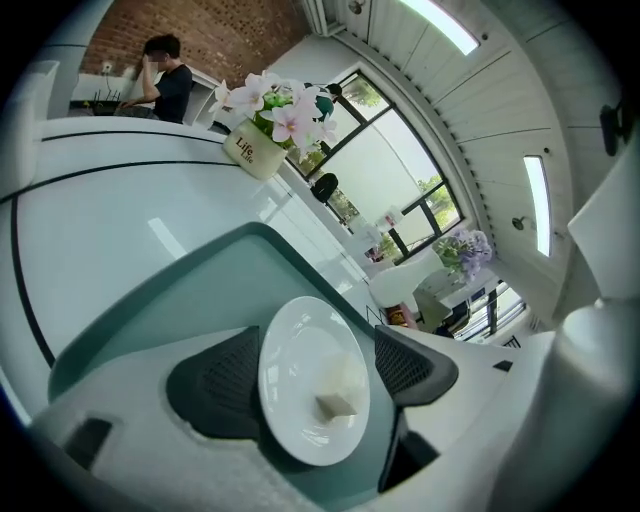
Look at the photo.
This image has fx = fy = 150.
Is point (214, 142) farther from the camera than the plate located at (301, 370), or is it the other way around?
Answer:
I'd go with point (214, 142).
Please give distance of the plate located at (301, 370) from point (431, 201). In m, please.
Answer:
They're about 3.503 metres apart.
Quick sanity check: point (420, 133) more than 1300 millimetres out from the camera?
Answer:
Yes
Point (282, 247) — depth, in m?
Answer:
It's roughly 0.198 metres from the lens.
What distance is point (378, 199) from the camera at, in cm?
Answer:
The depth is 270.5 centimetres.
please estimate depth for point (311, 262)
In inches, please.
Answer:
I'd estimate 10.2 inches.
